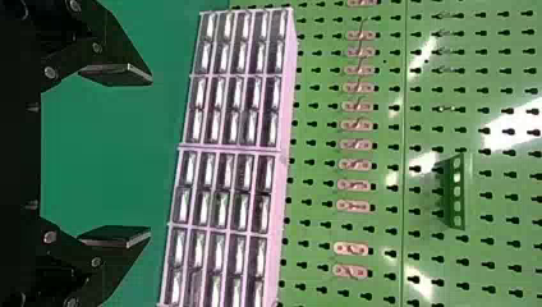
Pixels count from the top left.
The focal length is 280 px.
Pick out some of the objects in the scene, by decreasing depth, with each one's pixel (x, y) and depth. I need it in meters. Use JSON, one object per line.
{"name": "green pegboard", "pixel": [455, 76], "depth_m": 0.663}
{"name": "green metal bracket", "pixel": [454, 174], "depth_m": 0.592}

